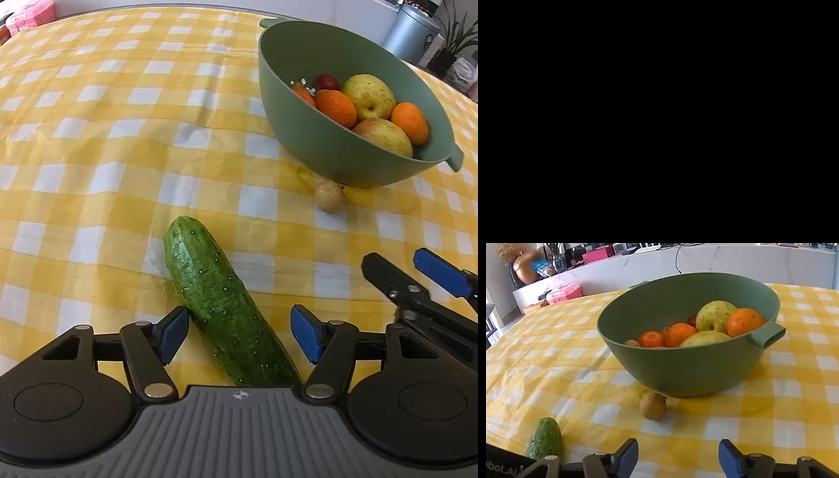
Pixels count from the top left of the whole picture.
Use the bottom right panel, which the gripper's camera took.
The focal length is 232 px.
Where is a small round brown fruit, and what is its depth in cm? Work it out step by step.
Location: (653, 405)
Edge pixels: (652, 391), (652, 420)
Size in pixels = 420 − 391 = 29 px
Actual size ≈ 2.7 cm
Depth = focal length × actual size ÷ size in pixels = 232 × 2.7 ÷ 29 = 21.6 cm
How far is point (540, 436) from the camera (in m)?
0.18
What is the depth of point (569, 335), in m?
0.39
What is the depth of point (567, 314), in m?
0.49
